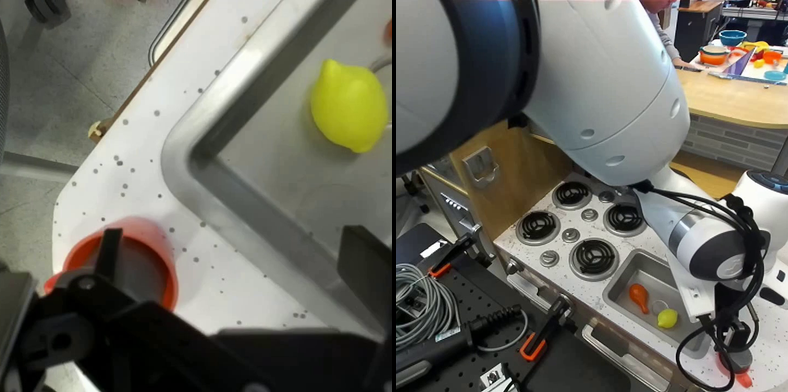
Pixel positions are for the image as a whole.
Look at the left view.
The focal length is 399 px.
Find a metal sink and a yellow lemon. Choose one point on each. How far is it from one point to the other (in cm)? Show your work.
Metal sink: at (183, 168), depth ≈ 21.4 cm
Yellow lemon: at (349, 106), depth ≈ 22.5 cm
Gap across the image ≈ 10.1 cm
Depth gap = 22.5 − 21.4 = 1.1 cm
Straight-line distance = √(gap across the image² + depth gap²) = √(10.1² + 1.1²) = 10.2 cm
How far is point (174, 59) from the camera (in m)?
0.203
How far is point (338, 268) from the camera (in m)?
0.164
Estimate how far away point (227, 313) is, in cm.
23.6
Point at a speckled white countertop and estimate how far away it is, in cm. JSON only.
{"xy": [139, 149], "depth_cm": 21.8}
